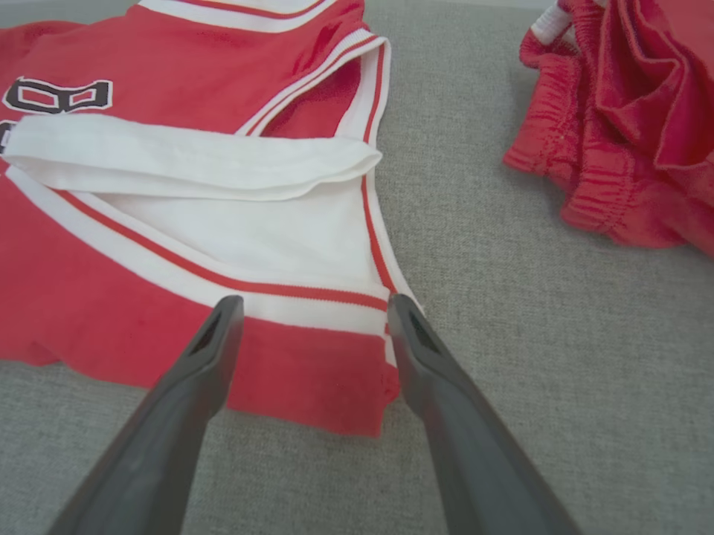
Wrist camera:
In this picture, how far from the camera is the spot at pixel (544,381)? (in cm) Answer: Roughly 13 cm
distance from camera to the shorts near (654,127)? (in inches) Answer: Roughly 5 in
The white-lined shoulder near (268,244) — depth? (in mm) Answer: Roughly 132 mm
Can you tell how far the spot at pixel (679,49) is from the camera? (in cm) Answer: Roughly 12 cm
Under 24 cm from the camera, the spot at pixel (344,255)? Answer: Yep
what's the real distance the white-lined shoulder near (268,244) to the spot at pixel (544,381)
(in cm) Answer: Roughly 11 cm
